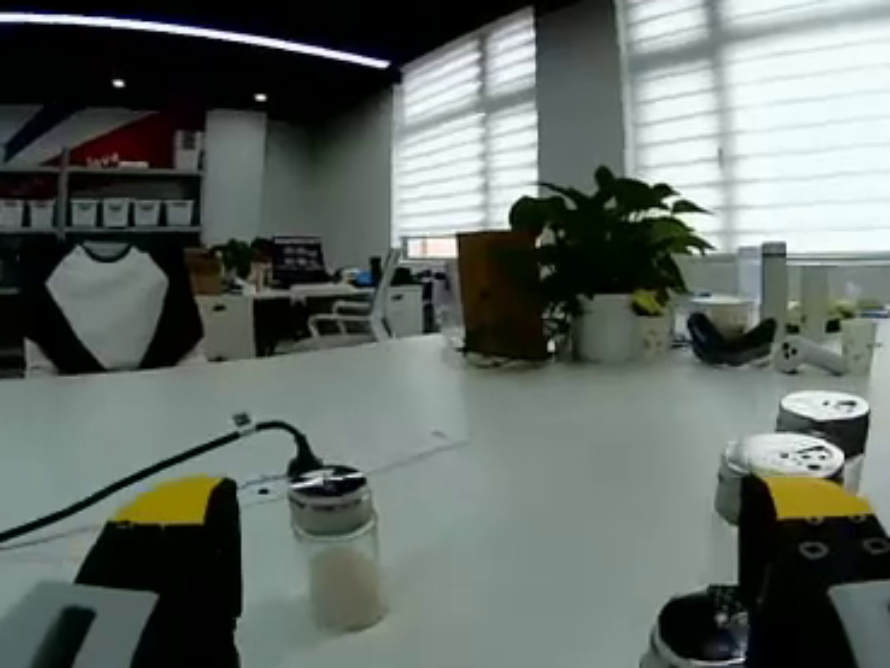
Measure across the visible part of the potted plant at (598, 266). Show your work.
True size ≈ 30.1 cm
Opposite edges: (542, 290), (690, 227)
Apparent size = √((690 - 542)² + (290 - 227)²) = 161 px
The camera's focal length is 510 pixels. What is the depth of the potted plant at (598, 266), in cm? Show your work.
Depth = focal length · true size / apparent size = 510 · 30.1 / 161 = 95.3 cm
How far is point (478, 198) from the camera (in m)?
3.625
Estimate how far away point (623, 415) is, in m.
0.598
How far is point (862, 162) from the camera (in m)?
1.810
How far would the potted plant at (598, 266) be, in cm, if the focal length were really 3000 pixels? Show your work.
Depth = focal length · true size / apparent size = 3000 · 30.1 / 161 = 560.9 cm
